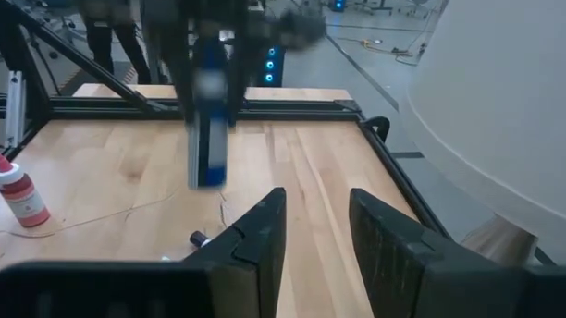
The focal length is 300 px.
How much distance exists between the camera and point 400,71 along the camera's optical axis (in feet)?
12.990

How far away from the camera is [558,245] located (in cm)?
13.1

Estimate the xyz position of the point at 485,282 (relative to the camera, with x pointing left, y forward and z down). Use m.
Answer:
(-0.031, 0.045, 0.019)

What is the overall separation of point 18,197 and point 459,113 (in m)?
0.521

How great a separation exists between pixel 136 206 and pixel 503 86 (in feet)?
1.650

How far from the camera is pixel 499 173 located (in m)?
0.143

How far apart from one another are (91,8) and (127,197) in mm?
354

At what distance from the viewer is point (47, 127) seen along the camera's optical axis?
64.5 centimetres

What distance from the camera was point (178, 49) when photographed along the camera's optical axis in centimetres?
22.7

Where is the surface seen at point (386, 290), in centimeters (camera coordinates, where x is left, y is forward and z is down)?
(-2.7, 7.7, 3.4)

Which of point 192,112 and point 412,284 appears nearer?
point 412,284

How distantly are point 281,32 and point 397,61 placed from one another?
14.995 ft

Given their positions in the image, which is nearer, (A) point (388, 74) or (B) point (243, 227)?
(B) point (243, 227)

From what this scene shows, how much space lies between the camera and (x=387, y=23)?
518.8cm

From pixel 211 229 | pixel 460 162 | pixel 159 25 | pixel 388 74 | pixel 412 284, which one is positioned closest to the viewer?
pixel 412 284

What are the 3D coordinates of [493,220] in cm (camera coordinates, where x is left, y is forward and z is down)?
(-19.2, 26.8, 5.6)

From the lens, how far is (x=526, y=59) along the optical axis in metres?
0.131

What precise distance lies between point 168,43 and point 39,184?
45.4 cm

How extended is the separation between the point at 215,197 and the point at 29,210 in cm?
26.0

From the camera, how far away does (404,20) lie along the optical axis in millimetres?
5165

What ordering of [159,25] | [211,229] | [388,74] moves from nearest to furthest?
[159,25] < [211,229] < [388,74]

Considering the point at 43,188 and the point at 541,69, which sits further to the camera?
the point at 43,188

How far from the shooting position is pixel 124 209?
481 millimetres
